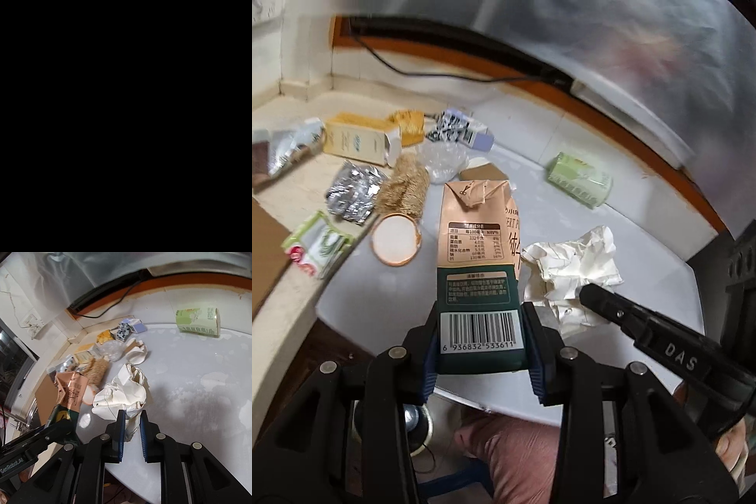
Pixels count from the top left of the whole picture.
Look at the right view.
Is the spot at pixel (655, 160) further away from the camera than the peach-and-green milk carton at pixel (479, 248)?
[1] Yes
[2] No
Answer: 1
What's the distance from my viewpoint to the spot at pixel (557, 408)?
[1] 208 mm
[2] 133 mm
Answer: 1
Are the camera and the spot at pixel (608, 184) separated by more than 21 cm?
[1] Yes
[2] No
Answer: 1
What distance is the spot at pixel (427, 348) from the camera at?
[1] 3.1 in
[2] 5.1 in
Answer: 1
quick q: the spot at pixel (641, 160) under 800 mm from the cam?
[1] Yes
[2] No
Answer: 1
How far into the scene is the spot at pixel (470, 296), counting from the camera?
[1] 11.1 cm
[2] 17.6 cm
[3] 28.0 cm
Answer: 1
